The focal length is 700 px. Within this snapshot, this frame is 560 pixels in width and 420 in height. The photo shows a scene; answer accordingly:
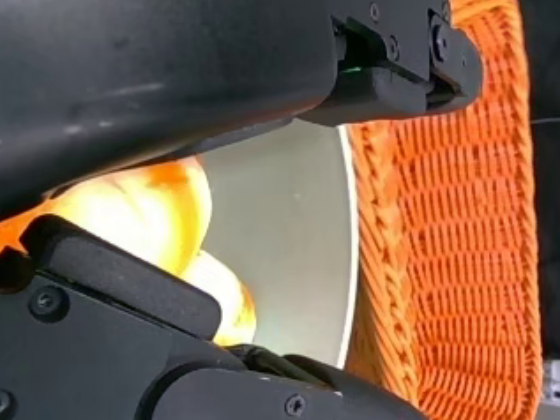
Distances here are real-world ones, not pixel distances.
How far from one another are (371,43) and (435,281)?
13.81 inches

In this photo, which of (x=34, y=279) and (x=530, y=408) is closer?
(x=34, y=279)

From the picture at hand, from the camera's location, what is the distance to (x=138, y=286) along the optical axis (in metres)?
0.101

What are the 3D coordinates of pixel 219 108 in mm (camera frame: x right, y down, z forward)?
(-7, -12, 85)

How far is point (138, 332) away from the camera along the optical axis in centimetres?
9.7

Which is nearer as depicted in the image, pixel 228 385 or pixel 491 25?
pixel 228 385

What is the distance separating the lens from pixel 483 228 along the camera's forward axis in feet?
1.432

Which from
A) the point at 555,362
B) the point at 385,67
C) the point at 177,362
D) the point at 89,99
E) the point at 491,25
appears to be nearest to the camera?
the point at 89,99

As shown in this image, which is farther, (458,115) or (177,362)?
(458,115)

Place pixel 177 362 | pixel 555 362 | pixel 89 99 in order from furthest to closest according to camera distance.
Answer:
pixel 555 362, pixel 177 362, pixel 89 99

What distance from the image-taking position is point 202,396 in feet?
0.323

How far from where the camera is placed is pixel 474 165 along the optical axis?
424mm

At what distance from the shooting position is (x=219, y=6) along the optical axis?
0.279ft

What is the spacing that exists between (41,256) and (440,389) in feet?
1.367

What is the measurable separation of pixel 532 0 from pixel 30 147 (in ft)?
2.761

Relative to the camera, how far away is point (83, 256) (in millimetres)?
96

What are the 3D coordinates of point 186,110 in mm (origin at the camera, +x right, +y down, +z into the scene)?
(-10, -11, 81)

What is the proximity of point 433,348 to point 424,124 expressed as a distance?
6.21 inches

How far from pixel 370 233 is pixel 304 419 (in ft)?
0.547

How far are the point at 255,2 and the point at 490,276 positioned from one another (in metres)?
0.390

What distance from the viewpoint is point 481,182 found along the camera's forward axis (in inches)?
16.79

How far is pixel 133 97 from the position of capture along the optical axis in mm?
76

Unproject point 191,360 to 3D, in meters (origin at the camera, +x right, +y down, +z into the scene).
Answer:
(-0.013, 0.022, 0.101)
